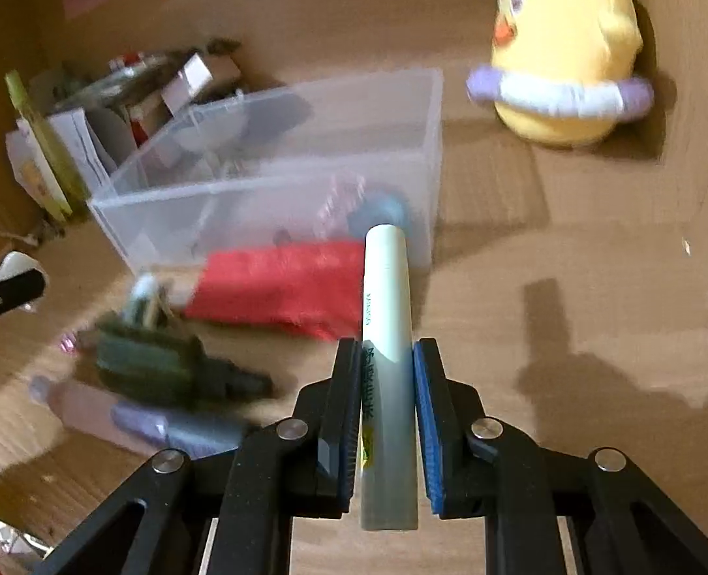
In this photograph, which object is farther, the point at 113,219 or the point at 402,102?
the point at 402,102

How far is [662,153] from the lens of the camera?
0.823ft

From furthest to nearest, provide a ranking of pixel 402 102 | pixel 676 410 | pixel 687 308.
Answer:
pixel 402 102 → pixel 687 308 → pixel 676 410

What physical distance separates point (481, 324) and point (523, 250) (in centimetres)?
6.3

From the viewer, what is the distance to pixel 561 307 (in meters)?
0.200

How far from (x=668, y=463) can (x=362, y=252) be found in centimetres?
19.4

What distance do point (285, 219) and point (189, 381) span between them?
0.108 m

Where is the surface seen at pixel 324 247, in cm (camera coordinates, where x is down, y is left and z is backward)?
(-2.4, 1.8, -23.8)

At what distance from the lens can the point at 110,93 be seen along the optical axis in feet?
1.099

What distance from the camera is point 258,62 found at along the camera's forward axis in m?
0.424

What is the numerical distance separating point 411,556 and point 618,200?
0.870 ft

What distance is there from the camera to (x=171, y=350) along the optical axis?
0.188m

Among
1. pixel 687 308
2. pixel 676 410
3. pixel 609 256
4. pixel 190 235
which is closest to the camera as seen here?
pixel 676 410

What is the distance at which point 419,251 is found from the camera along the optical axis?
0.235 meters

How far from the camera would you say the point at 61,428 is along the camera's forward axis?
0.215 metres

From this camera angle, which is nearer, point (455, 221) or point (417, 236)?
point (417, 236)

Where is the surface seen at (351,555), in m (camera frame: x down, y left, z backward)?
(0.112, 0.003, -0.141)

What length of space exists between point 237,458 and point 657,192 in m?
0.322

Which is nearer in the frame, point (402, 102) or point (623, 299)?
point (623, 299)

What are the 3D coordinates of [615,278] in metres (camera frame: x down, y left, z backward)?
(-0.002, -0.153, -0.201)

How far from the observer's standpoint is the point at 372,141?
13.76 inches

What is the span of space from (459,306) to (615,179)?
7.00 inches

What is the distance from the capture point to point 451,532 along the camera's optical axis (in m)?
0.139
